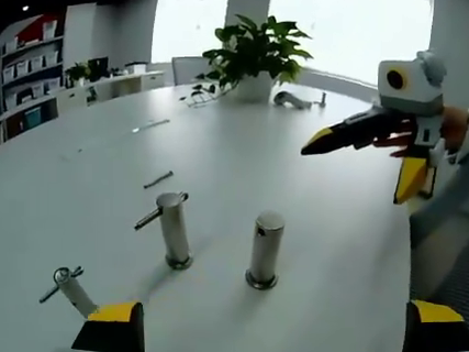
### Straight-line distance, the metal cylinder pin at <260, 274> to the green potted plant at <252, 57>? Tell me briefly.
Roughly 0.814 m.

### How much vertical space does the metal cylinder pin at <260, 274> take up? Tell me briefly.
It's 0.065 m tall.

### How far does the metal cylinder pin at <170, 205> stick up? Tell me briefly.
It stands 0.066 m high.

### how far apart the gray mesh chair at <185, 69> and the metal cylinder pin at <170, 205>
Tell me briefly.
roughly 1.675 m

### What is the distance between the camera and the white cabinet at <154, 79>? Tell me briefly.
Roughly 2.540 m from the viewpoint.

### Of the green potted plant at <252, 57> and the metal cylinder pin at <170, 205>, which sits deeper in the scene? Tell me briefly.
My answer is the green potted plant.

